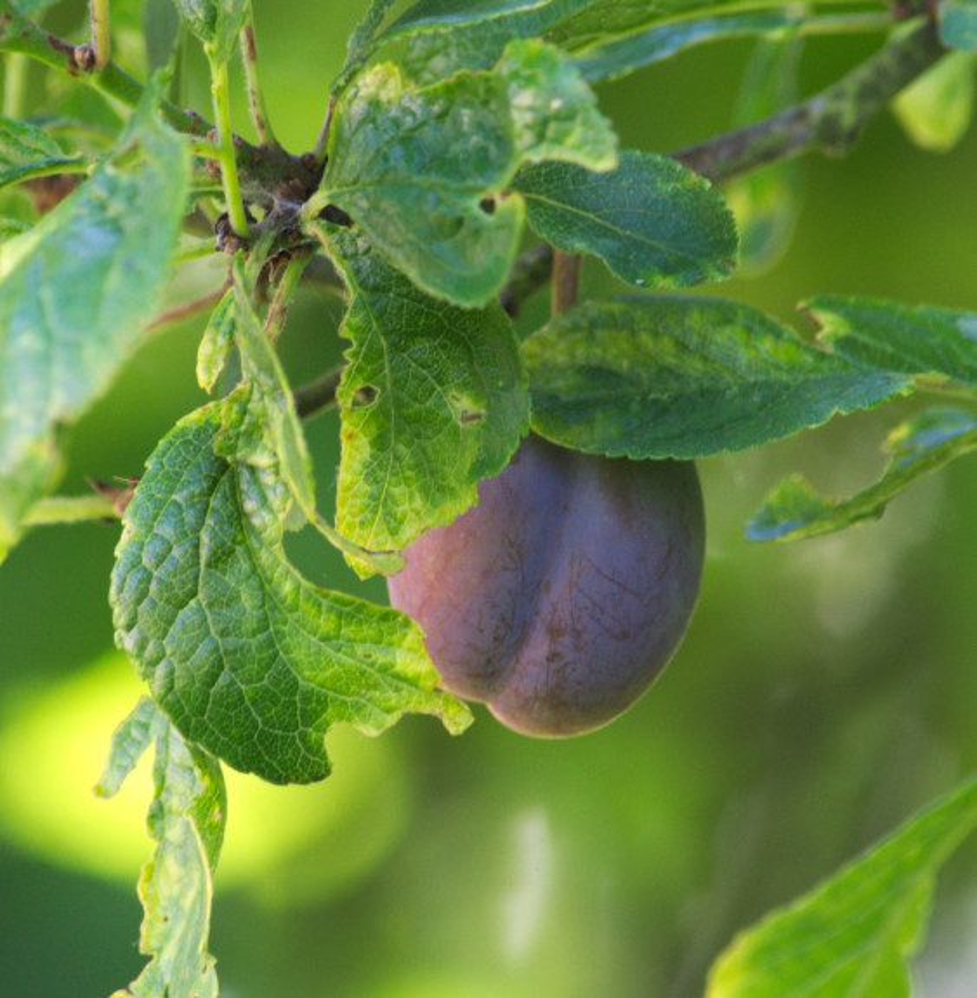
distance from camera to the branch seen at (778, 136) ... 31.4 cm
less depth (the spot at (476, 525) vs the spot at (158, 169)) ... the spot at (158, 169)
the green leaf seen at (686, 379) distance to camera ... 24.4 cm
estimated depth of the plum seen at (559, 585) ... 24.8 cm
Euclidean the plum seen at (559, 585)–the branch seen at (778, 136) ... 9.8 cm
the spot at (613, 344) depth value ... 24.7 cm
